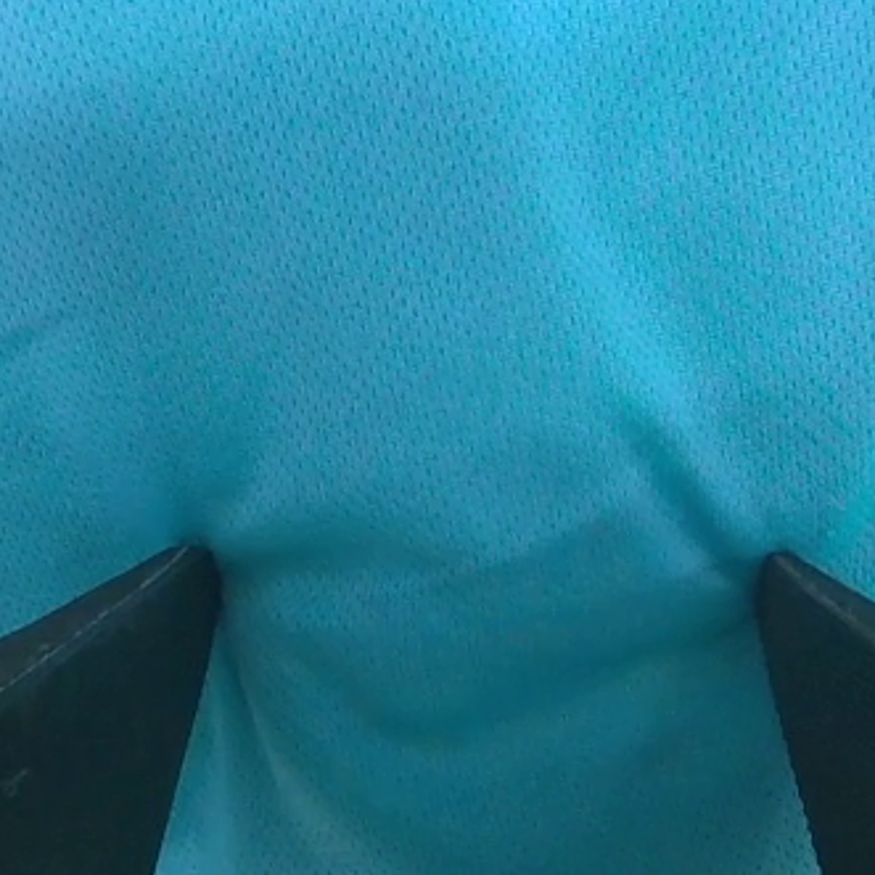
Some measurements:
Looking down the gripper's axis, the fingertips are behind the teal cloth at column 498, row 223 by 25 millimeters.
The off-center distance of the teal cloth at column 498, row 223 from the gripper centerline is 3 millimeters to the right.
